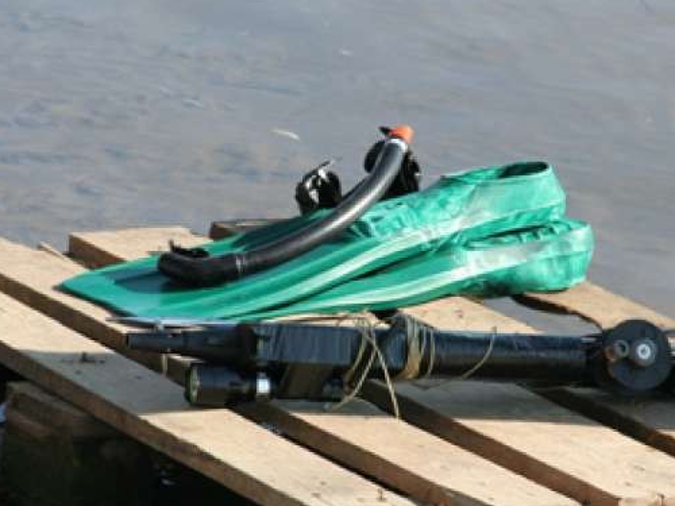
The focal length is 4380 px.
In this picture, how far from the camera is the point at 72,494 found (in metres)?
11.6

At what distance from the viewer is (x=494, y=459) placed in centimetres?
1134

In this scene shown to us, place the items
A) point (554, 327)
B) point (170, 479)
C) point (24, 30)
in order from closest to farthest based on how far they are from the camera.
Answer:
1. point (170, 479)
2. point (554, 327)
3. point (24, 30)

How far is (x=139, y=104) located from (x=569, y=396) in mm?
6981

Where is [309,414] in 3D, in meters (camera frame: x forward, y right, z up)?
(11.47, -0.07, -0.42)

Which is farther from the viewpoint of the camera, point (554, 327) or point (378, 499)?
point (554, 327)

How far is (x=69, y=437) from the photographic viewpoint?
11556 millimetres

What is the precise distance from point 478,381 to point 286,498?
208 centimetres

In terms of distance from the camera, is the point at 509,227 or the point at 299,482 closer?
the point at 299,482

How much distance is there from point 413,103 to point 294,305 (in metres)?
6.87

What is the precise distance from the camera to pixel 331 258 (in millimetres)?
13165

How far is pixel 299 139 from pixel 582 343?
6.57 meters

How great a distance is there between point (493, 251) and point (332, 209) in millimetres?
573

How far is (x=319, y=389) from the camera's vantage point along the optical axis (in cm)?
1149

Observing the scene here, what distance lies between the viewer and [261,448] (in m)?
10.8

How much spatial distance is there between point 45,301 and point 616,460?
2525 millimetres

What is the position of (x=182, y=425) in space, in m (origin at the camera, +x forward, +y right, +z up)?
(11.02, -0.39, -0.43)

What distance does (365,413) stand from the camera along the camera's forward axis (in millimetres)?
11636

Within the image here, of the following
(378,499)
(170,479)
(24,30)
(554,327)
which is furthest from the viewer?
(24,30)

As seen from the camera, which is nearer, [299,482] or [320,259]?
[299,482]

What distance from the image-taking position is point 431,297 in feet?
43.9

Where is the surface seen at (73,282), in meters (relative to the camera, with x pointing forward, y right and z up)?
(13.43, -0.81, -0.09)
